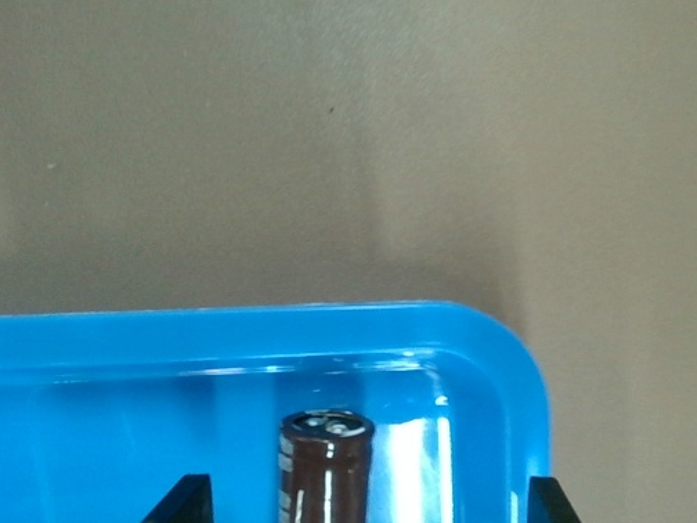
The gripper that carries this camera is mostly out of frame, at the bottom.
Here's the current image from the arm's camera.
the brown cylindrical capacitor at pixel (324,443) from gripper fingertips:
3 cm
